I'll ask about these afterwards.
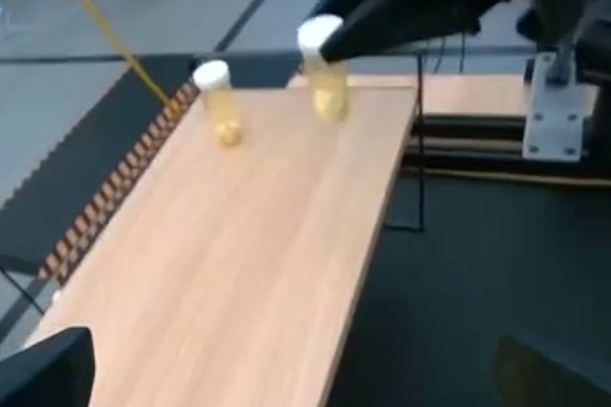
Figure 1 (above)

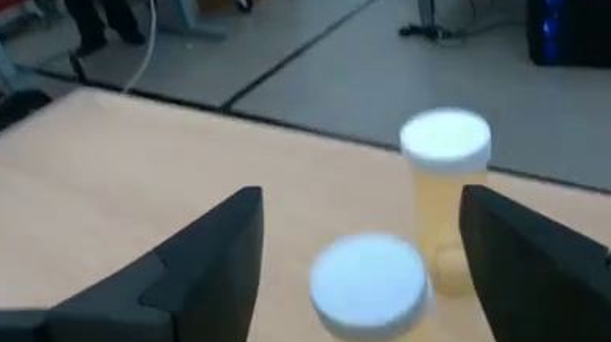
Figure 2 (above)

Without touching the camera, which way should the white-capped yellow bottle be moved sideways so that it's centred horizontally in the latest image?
left
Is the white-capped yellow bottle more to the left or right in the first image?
left
